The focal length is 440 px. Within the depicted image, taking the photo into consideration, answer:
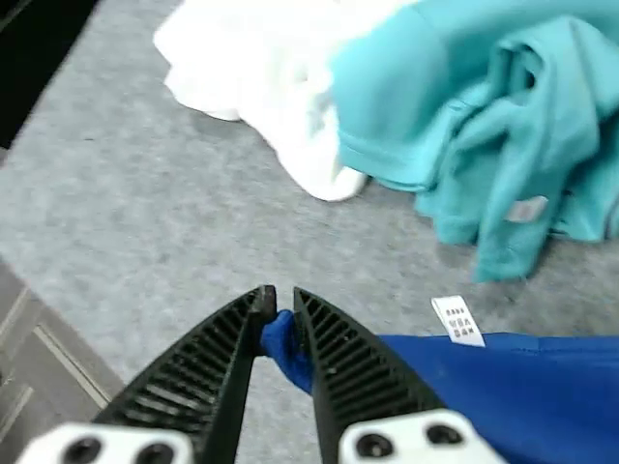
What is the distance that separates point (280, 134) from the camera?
0.934 ft

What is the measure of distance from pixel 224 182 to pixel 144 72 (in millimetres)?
125

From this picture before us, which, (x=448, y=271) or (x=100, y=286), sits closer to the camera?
(x=448, y=271)

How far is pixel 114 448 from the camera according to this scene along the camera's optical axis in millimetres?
71

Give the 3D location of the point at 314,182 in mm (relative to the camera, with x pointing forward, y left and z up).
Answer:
(280, -11, 28)

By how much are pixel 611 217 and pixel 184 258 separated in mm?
257

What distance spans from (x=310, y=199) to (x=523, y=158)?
0.415ft

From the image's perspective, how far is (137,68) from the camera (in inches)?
14.19

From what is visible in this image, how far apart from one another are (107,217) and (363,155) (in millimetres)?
213

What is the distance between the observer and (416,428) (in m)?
0.076

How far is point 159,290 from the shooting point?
321 millimetres

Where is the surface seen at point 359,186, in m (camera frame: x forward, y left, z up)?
(0.272, -0.038, 0.025)

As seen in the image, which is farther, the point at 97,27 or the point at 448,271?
the point at 97,27

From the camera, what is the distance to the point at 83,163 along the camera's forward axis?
14.56 inches

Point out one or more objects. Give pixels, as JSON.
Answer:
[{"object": "bright blue cloth shirt", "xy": [503, 386]}]

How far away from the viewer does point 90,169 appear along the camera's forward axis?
1.200 ft

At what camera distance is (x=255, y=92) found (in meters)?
0.287
